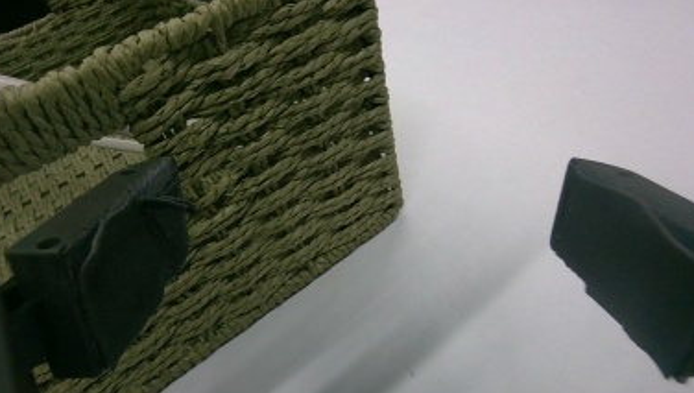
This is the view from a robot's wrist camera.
### What distance separates the woven basket seen at (255, 142) from the camera (cm)?
It's about 13.2 cm away.

